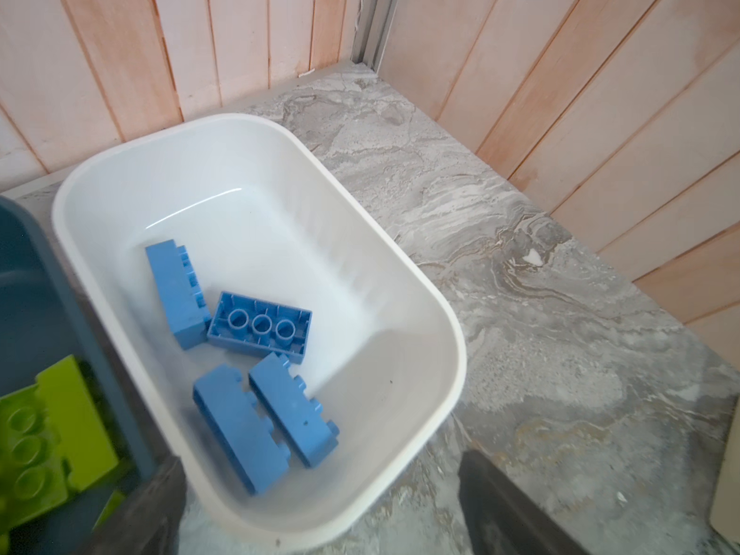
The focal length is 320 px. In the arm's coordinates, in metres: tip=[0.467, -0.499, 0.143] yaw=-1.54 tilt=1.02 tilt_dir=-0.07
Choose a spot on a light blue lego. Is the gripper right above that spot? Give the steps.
Light blue lego: at (311, 434)
Going straight down, the gripper lands at: (294, 481)
Offset right in the picture: about 0.006 m
Offset up in the picture: about 0.019 m
Picture right, in the arm's axes = (cos(yaw), sin(yaw)) = (cos(-1.54), sin(-1.54)) = (0.031, -1.000)
Picture up, in the arm's axes = (-sin(yaw), cos(yaw)) = (1.000, 0.031)
Move = offset right * picture right + offset up * picture up = 0.006 * (0.031, -1.000) + 0.019 * (1.000, 0.031) = (0.019, -0.005) m
Goal = tip + move = (0.467, -0.499) + (0.019, -0.005) = (0.486, -0.504) m
Length of the move = sqrt(0.019^2 + (-0.005)^2) = 0.01965 m
Lined up (within 0.02 m)? 0.01965 < 0.02, so yes
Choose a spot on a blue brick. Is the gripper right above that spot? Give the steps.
Blue brick: at (258, 458)
Going straight down, the gripper lands at: (294, 481)
Offset right in the picture: about -0.022 m
Offset up in the picture: about 0.008 m
Picture right, in the arm's axes = (cos(yaw), sin(yaw)) = (cos(-1.54), sin(-1.54)) = (0.031, -1.000)
Picture up, in the arm's axes = (-sin(yaw), cos(yaw)) = (1.000, 0.031)
Move = offset right * picture right + offset up * picture up = -0.022 * (0.031, -1.000) + 0.008 * (1.000, 0.031) = (0.007, 0.022) m
Goal = tip + move = (0.467, -0.499) + (0.007, 0.022) = (0.474, -0.477) m
Length of the move = sqrt(0.007^2 + 0.022^2) = 0.023 m
Lined up (within 0.02 m)? 0.023 >= 0.02, so no
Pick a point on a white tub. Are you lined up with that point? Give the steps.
White tub: at (220, 183)
Going straight down, the gripper lands at: (294, 481)
Offset right in the picture: about -0.072 m
Offset up in the picture: about 0.199 m
Picture right, in the arm's axes = (cos(yaw), sin(yaw)) = (cos(-1.54), sin(-1.54)) = (0.031, -1.000)
Picture up, in the arm's axes = (-sin(yaw), cos(yaw)) = (1.000, 0.031)
Move = offset right * picture right + offset up * picture up = -0.072 * (0.031, -1.000) + 0.199 * (1.000, 0.031) = (0.197, 0.078) m
Goal = tip + move = (0.467, -0.499) + (0.197, 0.078) = (0.664, -0.421) m
Length of the move = sqrt(0.197^2 + 0.078^2) = 0.212 m
Lined up (within 0.02 m)? 0.212 >= 0.02, so no
